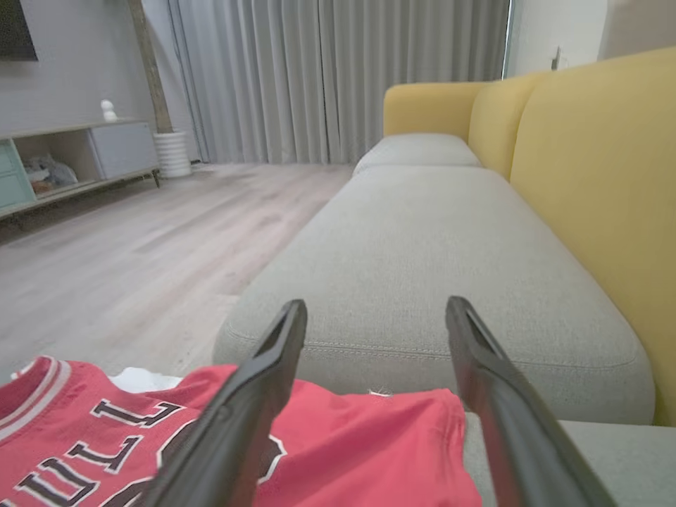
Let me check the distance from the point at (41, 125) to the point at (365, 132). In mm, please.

Close to 2369 mm.

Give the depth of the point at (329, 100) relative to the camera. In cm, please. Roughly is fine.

It's 334 cm away.

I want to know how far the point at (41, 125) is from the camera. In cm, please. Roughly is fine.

232 cm or so.

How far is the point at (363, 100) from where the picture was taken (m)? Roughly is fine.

Maybe 3.27 m.

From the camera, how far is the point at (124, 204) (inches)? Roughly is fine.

It's about 95 in away.

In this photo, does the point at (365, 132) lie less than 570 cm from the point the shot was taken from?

Yes.

